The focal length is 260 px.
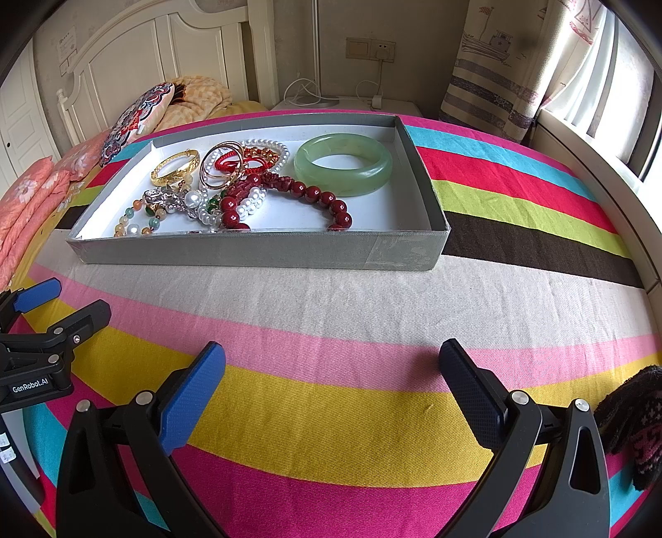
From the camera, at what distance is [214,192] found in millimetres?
184

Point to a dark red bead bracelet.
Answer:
[290,203]

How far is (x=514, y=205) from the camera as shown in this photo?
183mm

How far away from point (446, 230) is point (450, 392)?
0.080 metres

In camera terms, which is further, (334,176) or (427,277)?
(334,176)

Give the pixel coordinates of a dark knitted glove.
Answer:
(633,422)

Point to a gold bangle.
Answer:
(176, 168)

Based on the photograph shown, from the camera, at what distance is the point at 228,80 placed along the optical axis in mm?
680

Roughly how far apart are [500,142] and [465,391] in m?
0.361

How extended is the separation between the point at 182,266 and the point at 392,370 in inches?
5.50

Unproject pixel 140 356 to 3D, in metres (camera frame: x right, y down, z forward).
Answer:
(-0.110, 0.044, 0.110)

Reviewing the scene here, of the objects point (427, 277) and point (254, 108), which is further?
point (254, 108)

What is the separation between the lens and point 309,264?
13.9cm

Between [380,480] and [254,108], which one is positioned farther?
[254,108]

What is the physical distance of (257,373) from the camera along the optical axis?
4.31 inches

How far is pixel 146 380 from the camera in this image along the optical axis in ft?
0.335

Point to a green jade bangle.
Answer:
(344,164)

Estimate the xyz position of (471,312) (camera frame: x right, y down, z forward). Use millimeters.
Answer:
(75, 18, 125)

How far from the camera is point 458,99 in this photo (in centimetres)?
48.9

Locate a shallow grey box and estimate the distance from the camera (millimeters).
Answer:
[257, 248], 131 millimeters

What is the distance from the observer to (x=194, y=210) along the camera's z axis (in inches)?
6.54

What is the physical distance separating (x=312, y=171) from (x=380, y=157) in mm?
57
